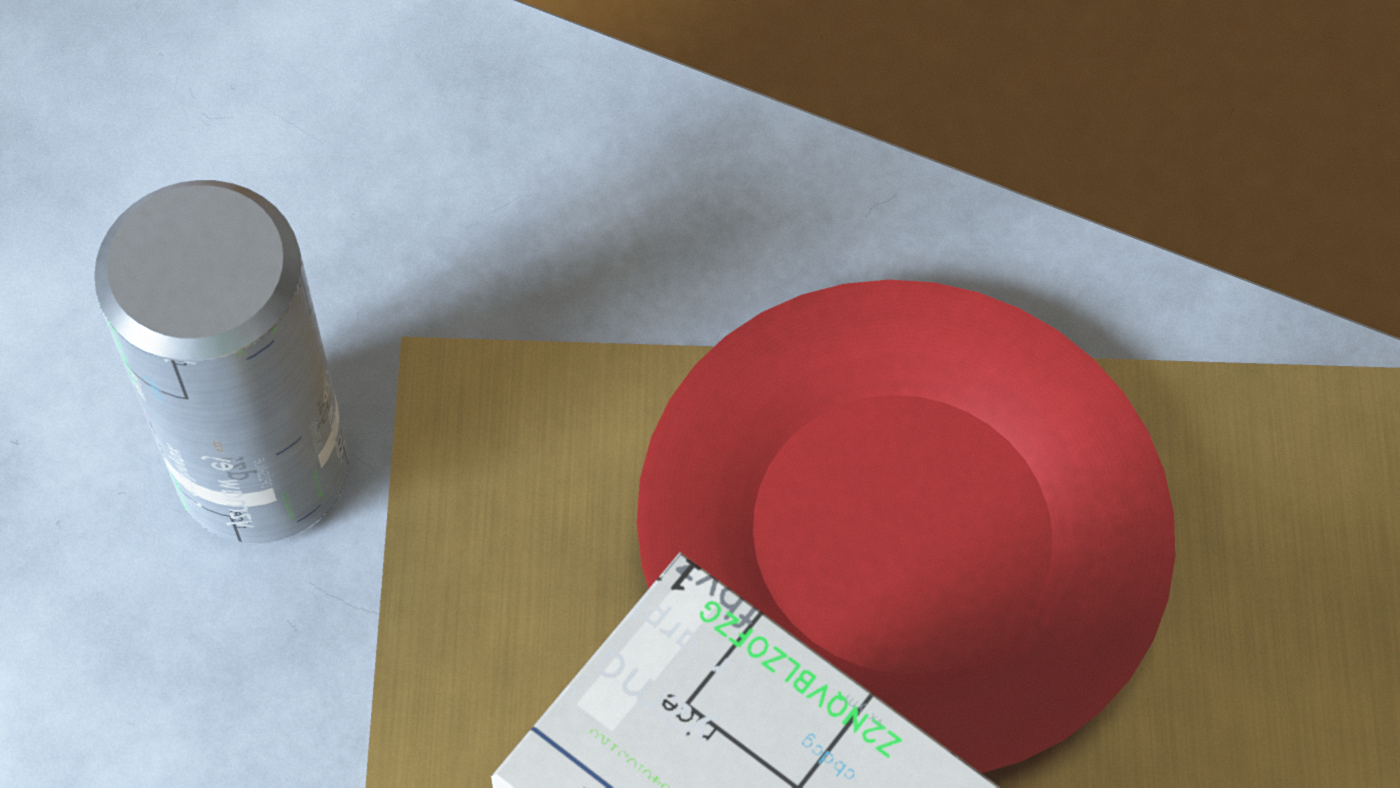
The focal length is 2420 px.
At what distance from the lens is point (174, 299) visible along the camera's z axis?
61.8 centimetres

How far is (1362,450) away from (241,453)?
346mm

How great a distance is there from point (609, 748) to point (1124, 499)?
255 mm

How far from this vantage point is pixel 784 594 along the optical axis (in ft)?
2.38

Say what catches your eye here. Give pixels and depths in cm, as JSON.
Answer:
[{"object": "plate", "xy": [923, 506], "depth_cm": 74.1}]

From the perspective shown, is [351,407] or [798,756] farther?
[351,407]

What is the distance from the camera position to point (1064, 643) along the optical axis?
28.20 inches

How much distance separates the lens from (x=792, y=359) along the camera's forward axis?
2.469ft

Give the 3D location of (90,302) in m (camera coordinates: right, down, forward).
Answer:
(-0.193, -0.029, 0.766)

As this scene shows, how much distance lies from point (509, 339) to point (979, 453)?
15.2cm

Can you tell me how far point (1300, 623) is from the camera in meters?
0.73

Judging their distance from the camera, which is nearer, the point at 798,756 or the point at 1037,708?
the point at 798,756

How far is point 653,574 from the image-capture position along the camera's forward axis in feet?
2.35

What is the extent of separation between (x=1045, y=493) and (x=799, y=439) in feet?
0.25

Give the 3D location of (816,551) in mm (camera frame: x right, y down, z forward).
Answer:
(35, 48, 733)

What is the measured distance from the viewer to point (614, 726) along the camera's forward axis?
535 mm

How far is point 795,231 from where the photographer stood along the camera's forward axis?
786 millimetres

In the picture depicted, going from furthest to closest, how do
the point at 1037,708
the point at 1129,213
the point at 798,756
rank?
1. the point at 1129,213
2. the point at 1037,708
3. the point at 798,756
